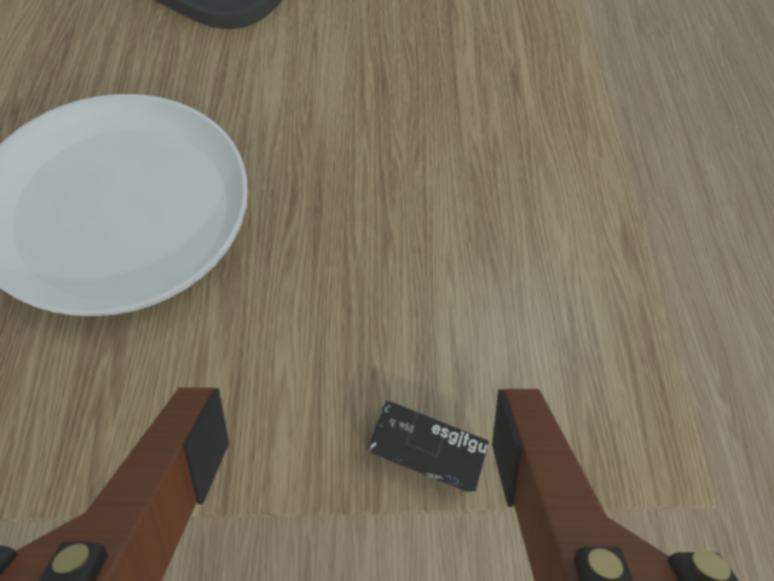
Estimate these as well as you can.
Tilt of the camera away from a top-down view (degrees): 25 degrees
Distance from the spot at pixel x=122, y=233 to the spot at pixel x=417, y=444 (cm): 25.0cm
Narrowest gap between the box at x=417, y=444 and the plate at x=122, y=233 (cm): 14.5cm
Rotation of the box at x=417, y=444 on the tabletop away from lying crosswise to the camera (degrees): 20 degrees
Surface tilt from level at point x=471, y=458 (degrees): 0 degrees
